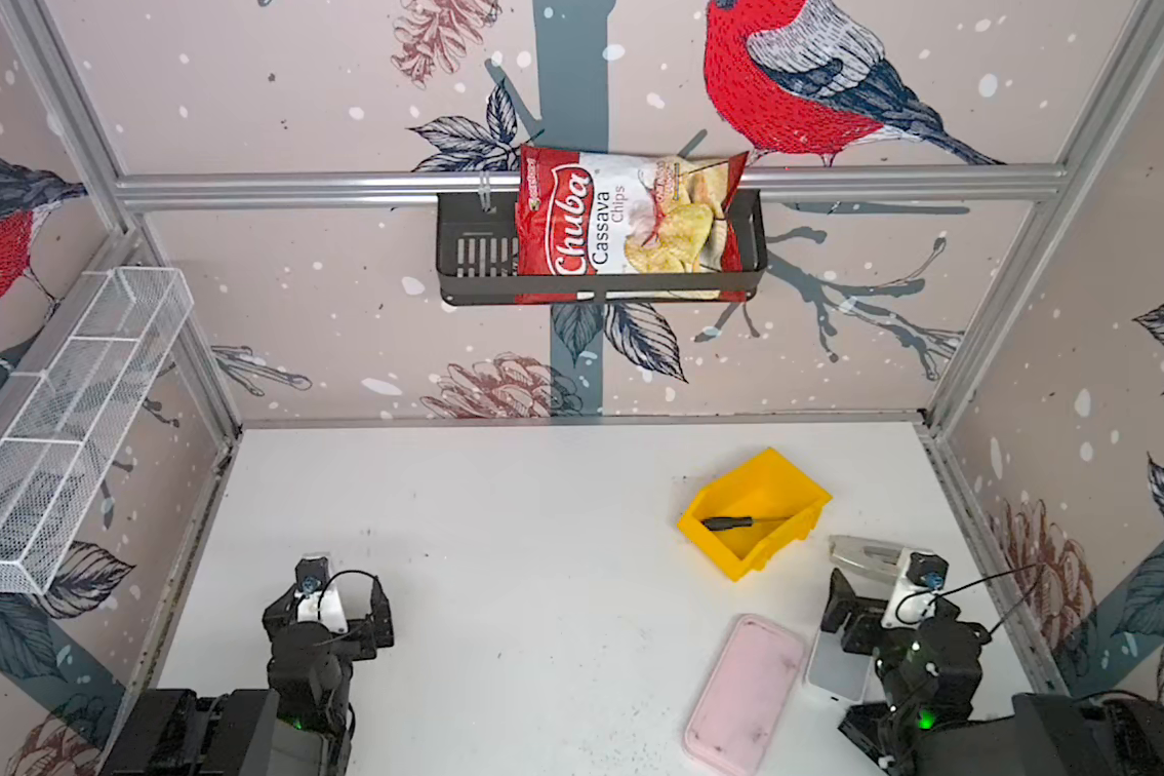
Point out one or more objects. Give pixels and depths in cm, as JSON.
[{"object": "white wire mesh shelf", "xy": [12, 532], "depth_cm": 70.8}]
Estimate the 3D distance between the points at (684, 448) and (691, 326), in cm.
21.5
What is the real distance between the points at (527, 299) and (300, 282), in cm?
37.2
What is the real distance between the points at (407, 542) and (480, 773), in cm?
37.7
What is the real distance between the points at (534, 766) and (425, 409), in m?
0.63
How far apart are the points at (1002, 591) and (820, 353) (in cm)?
44.0
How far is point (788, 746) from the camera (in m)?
0.89
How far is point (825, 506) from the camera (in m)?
1.03
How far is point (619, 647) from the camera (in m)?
0.97
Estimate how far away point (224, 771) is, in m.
0.47
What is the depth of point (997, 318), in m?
1.10
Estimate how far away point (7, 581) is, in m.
0.65
